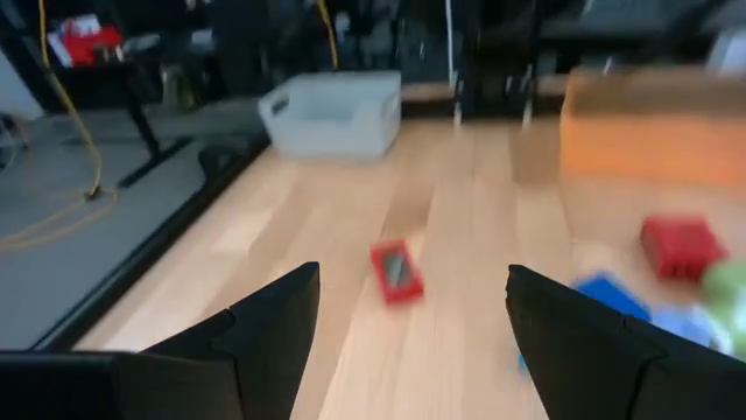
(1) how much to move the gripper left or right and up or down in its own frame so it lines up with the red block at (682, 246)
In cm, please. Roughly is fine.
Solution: right 23 cm / down 7 cm
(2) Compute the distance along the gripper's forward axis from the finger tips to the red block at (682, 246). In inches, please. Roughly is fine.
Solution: about 7 in
